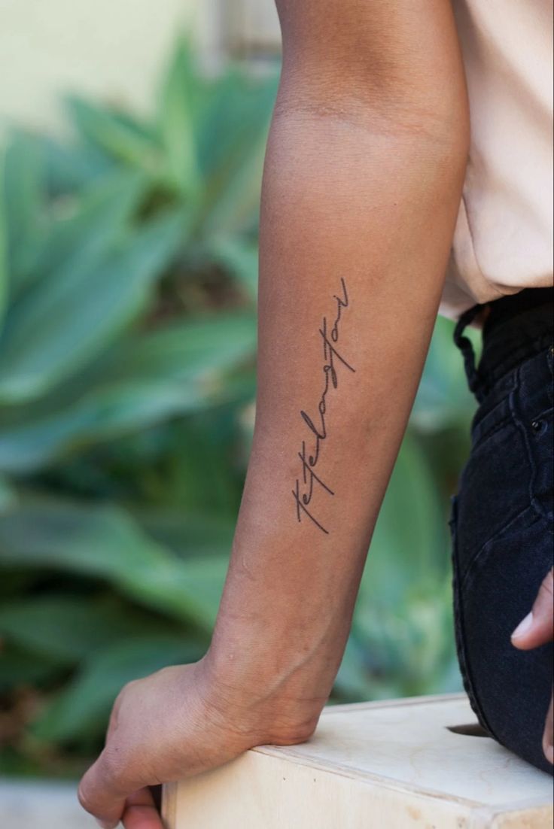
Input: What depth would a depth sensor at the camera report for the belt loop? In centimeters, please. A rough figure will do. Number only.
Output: 81
